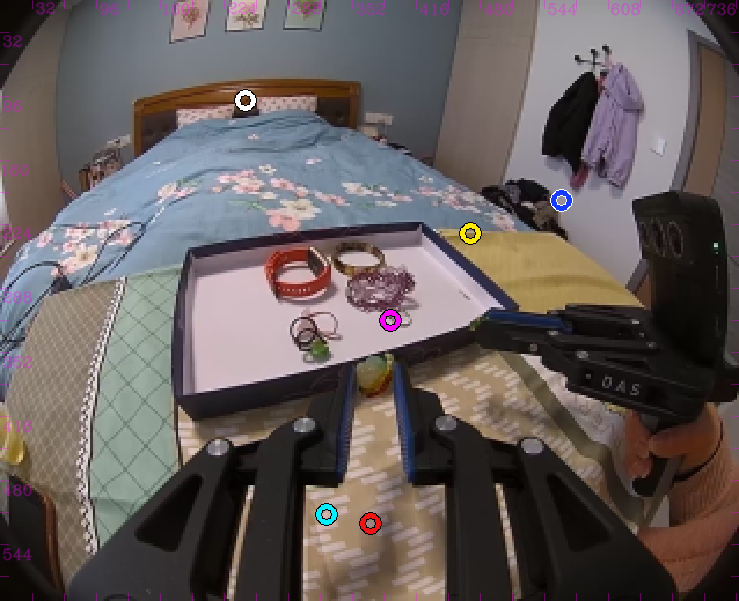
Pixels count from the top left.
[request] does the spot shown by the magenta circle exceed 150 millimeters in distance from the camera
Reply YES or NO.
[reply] YES.
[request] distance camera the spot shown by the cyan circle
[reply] Roughly 126 millimeters.
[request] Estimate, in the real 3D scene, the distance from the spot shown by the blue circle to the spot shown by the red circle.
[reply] Roughly 1912 millimeters.
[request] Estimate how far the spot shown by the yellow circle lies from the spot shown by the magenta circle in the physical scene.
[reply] Roughly 244 millimeters.
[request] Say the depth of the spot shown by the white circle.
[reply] Roughly 1546 millimeters.
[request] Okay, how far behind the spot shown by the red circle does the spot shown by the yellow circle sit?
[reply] Roughly 297 millimeters.
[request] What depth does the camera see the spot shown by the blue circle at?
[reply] Roughly 1427 millimeters.
